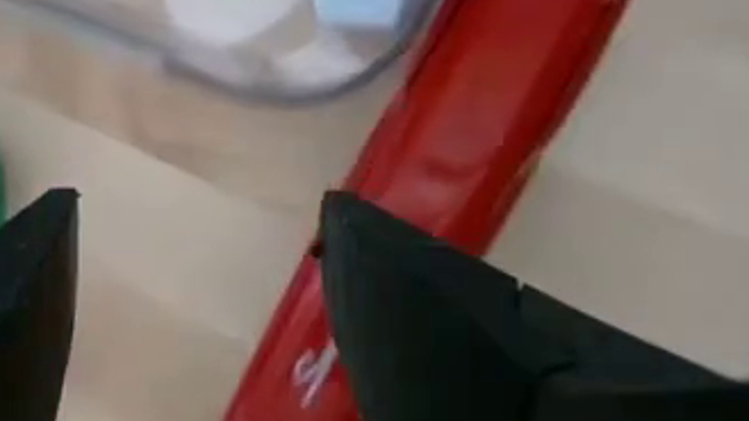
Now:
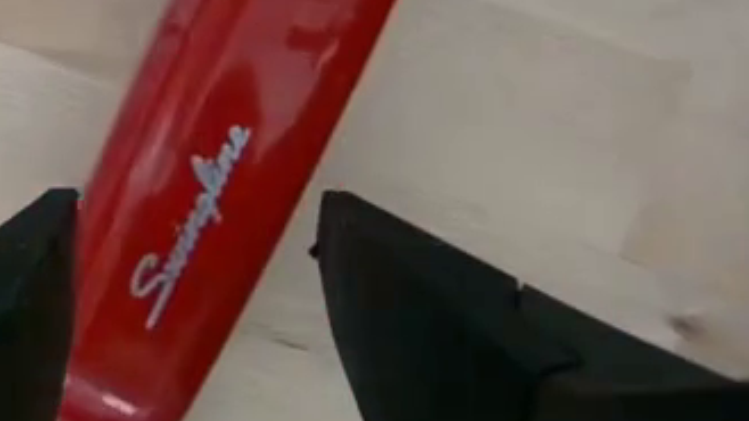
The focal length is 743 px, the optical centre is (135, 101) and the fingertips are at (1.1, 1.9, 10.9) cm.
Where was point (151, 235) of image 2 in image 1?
[311, 337]
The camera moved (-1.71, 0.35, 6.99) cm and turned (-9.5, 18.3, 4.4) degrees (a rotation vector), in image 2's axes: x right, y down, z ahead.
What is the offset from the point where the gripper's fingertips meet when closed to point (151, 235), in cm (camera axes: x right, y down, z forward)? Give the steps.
Same point in image 1: (311, 337)
Lens distortion: small
Without the rotation = (311, 337) rotated by (9.5, -18.3, -4.4) degrees = (80, 198)
Shift in x = 80 − 151 = -71 px
Pixels from centre = 80 − 135 = -55 px
Depth = (focal length × move right − pixels from centre × move ahead) ÷ shift = (743 × (-1.71) − (-55) × 6.99) ÷ (-71) = (-1270.53 − (-384.45)) ÷ (-71) = -886.08 ÷ (-71) = 12.5 cm
Right of the camera = (x − centre x) × depth ÷ focal length = (151 − 135) × 12.5 ÷ 743 = 0.3 cm
Down from the camera = (y − centre y) × depth ÷ focal length = (235 − 101) × 12.5 ÷ 743 = 2.3 cm
Offset = (right, down, depth) − fingertips = (0.3, 2.3, 12.5) − (1.1, 1.9, 10.9) = (-0.8, 0.4, 1.6) cm
Would closing now pinch that exact spot? maybe
